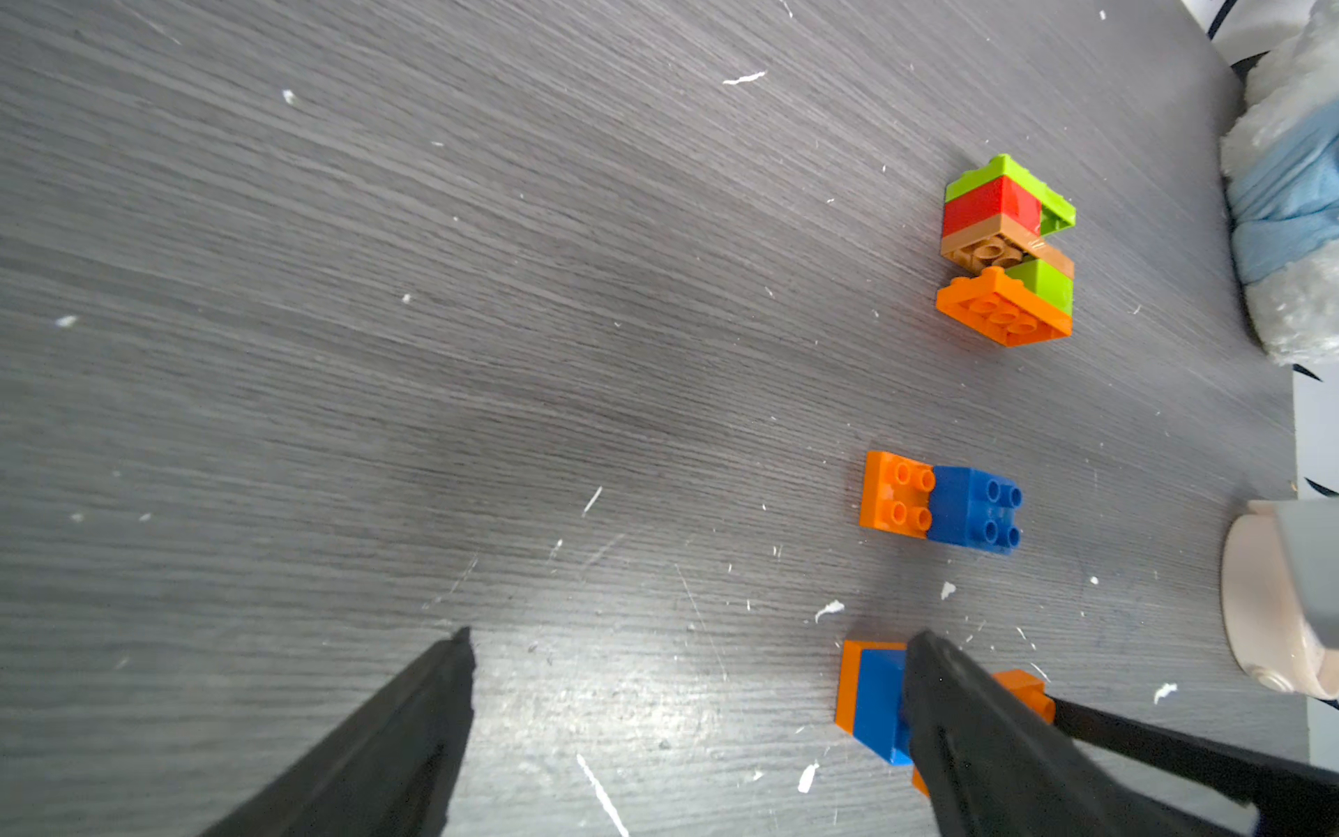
Is the blue square lego brick at (973, 498) closer to the right or left edge of the photo? Answer in JSON. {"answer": "right"}
To keep the blue square lego brick at (973, 498) in the shot while discarding one half, right or left, which half goes? Answer in JSON. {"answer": "left"}
Of the two upright gridlines in a rule-of-thirds overlay, which one, right or left, is closer to the block at (899, 480)? Answer in JSON. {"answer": "right"}
